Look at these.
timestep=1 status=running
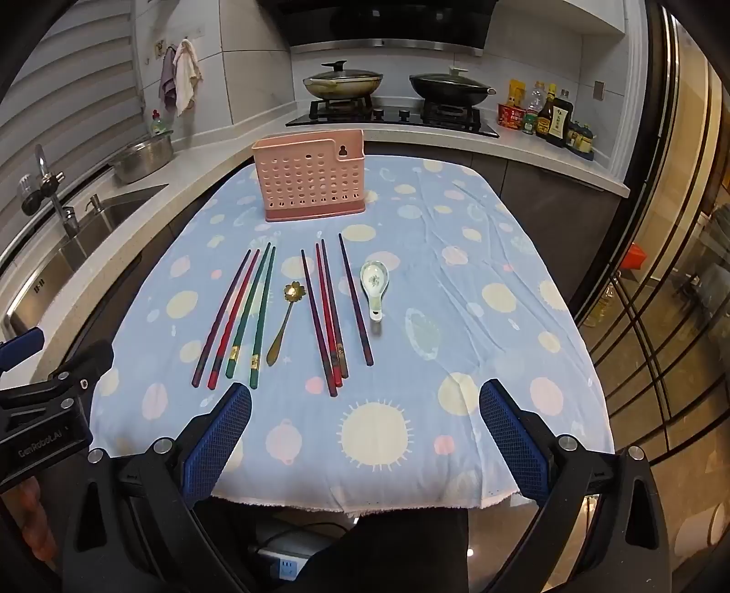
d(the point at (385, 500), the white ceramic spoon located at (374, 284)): 253 mm.
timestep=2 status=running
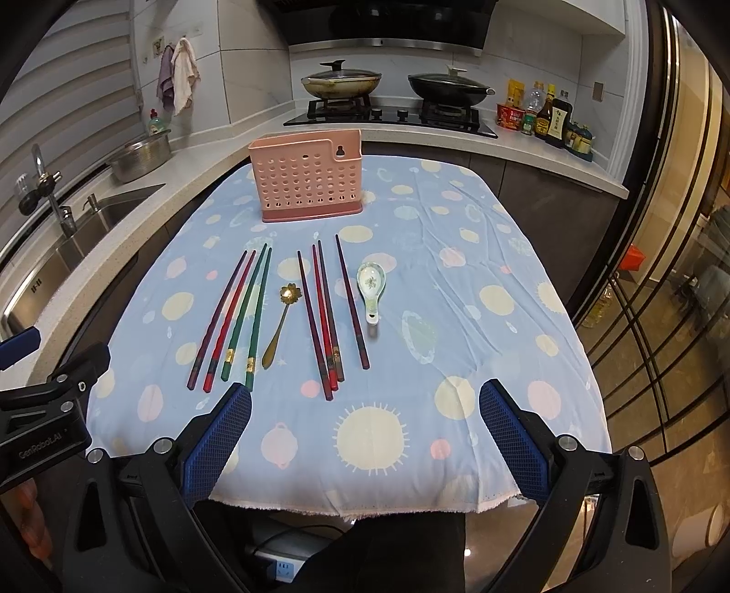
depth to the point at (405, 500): 205 mm.
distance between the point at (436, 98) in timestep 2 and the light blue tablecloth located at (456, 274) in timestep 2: 853 mm.
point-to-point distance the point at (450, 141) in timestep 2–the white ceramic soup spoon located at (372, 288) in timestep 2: 642 mm.
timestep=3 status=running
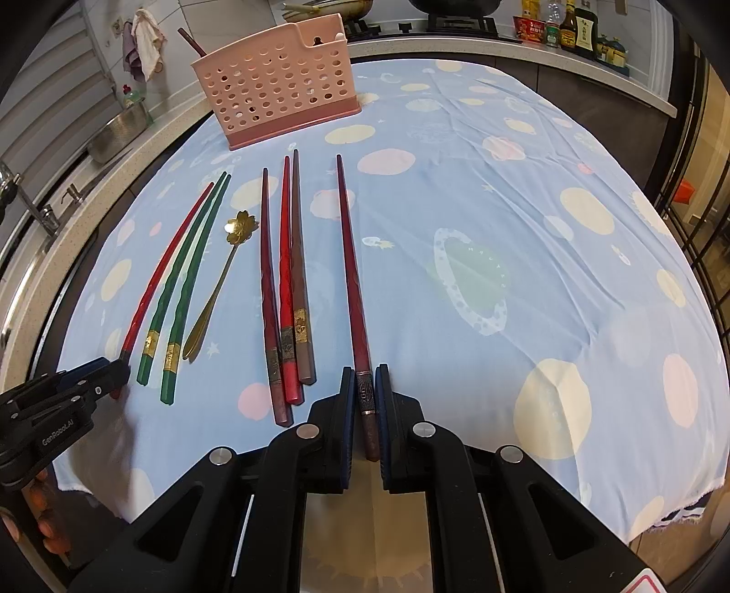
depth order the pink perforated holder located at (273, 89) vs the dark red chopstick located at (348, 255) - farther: The pink perforated holder.
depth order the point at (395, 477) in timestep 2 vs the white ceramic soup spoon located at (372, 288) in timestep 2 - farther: The white ceramic soup spoon located at (372, 288) in timestep 2.
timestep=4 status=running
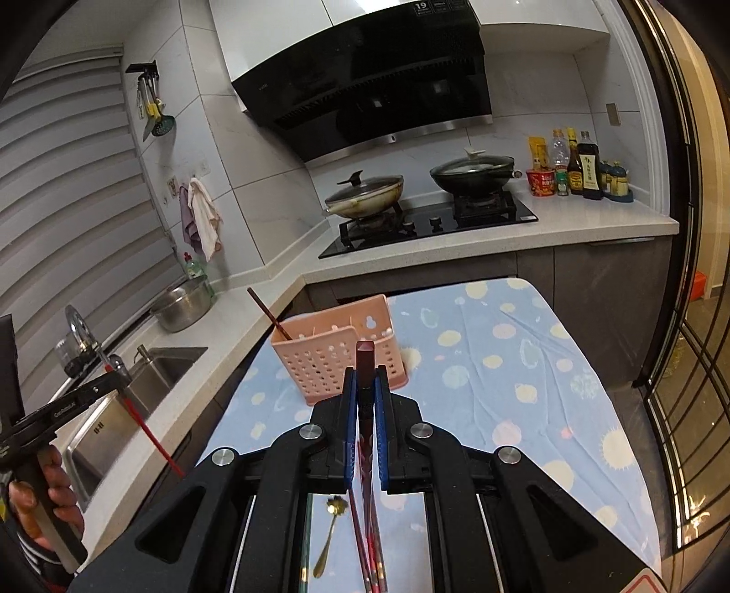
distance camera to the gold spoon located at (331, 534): 262 mm.
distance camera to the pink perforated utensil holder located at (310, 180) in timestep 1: 435 mm.
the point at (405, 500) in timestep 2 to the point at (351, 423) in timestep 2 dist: 90 mm.
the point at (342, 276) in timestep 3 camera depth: 159 mm.
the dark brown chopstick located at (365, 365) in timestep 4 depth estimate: 105 mm.
